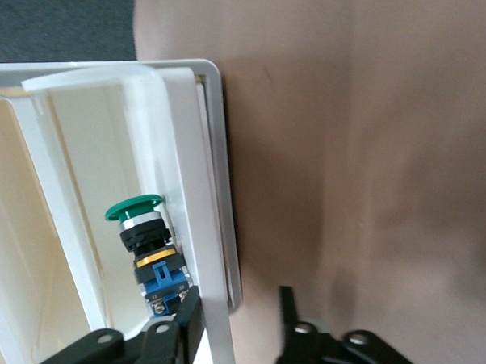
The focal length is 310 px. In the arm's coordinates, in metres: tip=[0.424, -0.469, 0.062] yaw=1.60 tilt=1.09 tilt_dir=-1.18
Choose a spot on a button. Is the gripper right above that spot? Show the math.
Button: pixel (150, 249)
Where the gripper would land: (241, 314)
Gap right in the picture ≈ -0.070 m
Gap up in the picture ≈ 0.011 m
Picture right, in the arm's axes = (cos(yaw), sin(yaw)) = (cos(1.60), sin(1.60)) = (-0.029, 1.000)
Picture up, in the arm's axes = (-sin(yaw), cos(yaw)) = (-1.000, -0.029)
Move = gap right × picture right + gap up × picture up = -0.070 × (-0.029, 1.000) + 0.011 × (-1.000, -0.029) = (-0.009, -0.070) m
Goal = tip + move = (0.424, -0.469) + (-0.009, -0.070) = (0.415, -0.539) m
Distance to move = √((-0.009)² + (-0.070)²) = 0.071 m
Lined up (within 0.02 m)? 0.071 ≥ 0.02, so no
